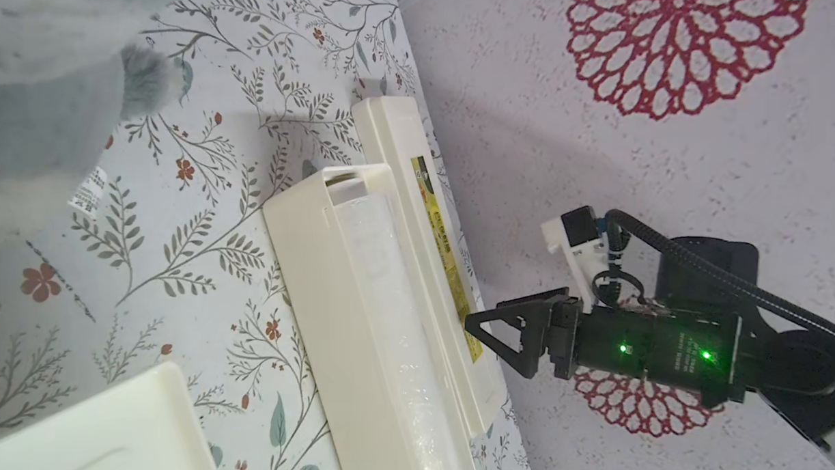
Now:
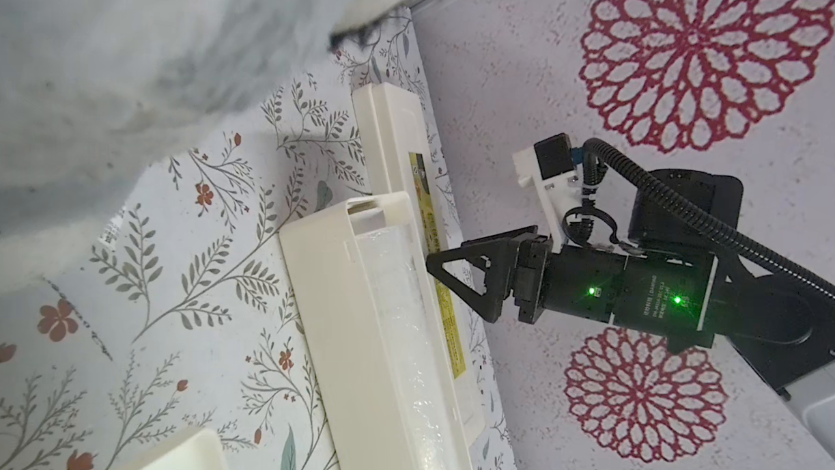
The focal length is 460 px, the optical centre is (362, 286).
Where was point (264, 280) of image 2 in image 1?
[248, 253]
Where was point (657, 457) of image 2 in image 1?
[666, 431]
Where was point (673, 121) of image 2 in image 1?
[663, 87]
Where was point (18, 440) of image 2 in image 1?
[4, 392]
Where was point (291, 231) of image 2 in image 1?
[274, 205]
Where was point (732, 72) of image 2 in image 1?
[720, 32]
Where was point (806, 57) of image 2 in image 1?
[794, 11]
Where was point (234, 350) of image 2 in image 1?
[219, 318]
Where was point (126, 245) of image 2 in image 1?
[107, 215]
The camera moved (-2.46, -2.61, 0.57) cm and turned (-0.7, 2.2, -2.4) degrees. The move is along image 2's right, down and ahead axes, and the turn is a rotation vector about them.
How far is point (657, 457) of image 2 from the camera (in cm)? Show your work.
Same point in image 1: (666, 431)
Lens distortion: small, but non-square pixels can throw off triangulation
Depth by eye ≈ 58.2 cm
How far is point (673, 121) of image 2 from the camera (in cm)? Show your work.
Same point in image 1: (663, 87)
Lens distortion: small, but non-square pixels can throw off triangulation
Depth by eye ≈ 50.1 cm
